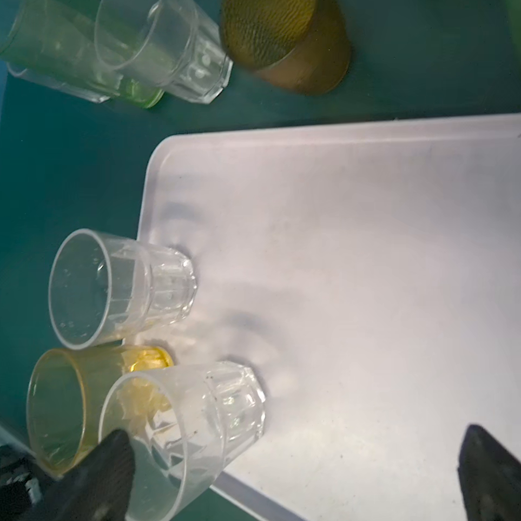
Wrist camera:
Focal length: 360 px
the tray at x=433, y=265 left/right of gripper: right
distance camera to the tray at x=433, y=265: 23 cm
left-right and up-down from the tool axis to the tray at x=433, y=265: 9 cm right and 2 cm down
